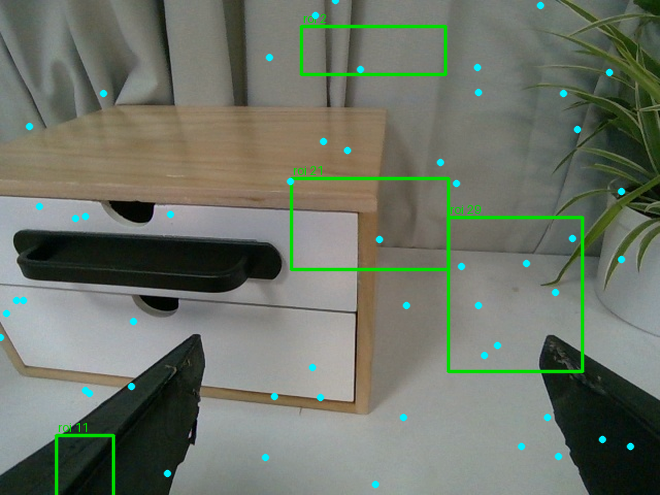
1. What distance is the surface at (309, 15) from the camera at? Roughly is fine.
44 centimetres
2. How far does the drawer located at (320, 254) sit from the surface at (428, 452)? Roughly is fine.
19 centimetres
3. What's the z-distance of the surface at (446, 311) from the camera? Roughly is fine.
49 centimetres
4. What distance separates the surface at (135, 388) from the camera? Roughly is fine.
8 centimetres
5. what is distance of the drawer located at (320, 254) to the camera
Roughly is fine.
28 centimetres
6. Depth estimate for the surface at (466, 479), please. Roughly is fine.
31 centimetres
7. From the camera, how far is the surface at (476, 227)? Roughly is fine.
58 centimetres
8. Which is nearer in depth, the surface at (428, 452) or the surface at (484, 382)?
the surface at (428, 452)
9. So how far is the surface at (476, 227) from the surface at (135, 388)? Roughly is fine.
56 centimetres
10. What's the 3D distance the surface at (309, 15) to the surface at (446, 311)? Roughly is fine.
37 centimetres
